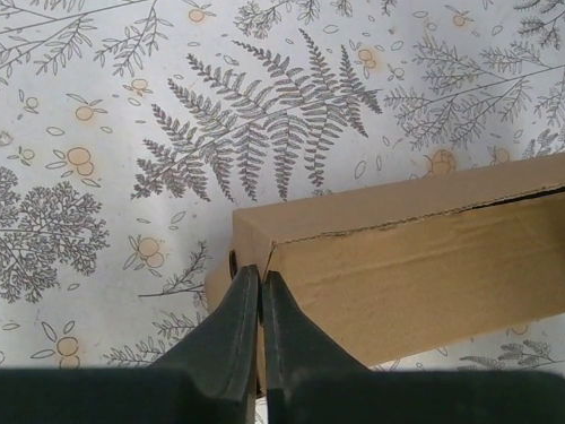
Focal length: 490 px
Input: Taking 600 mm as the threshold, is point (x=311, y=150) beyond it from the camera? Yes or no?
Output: No.
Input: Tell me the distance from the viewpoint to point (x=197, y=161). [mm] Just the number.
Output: 266
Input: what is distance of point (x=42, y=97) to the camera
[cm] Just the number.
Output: 25.3
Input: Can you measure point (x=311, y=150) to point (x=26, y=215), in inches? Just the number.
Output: 6.1
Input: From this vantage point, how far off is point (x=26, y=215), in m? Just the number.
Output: 0.238
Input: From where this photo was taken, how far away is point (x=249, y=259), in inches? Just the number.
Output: 6.0
